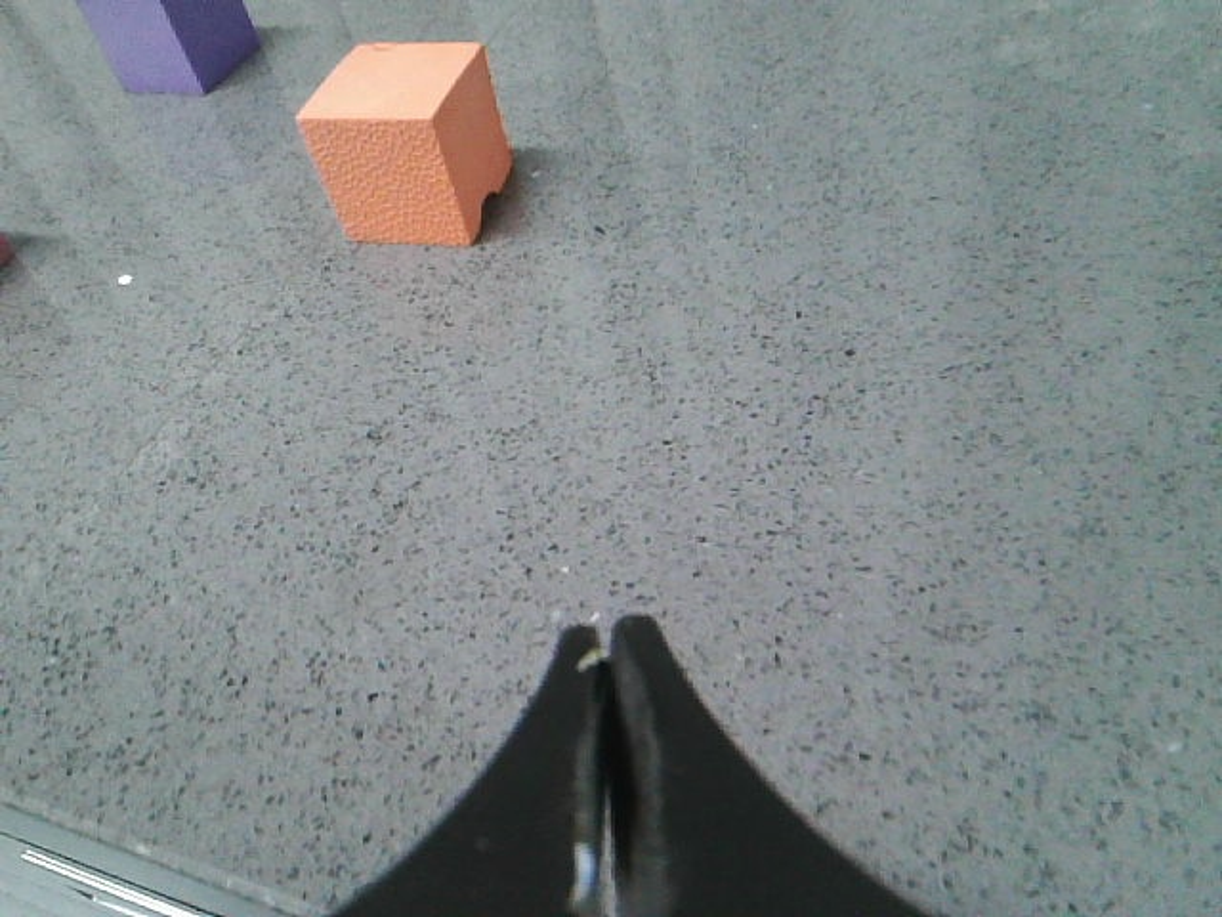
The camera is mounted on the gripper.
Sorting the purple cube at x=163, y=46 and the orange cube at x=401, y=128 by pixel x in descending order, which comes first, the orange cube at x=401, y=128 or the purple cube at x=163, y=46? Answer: The orange cube
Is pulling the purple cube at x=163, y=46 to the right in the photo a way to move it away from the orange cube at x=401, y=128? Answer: No
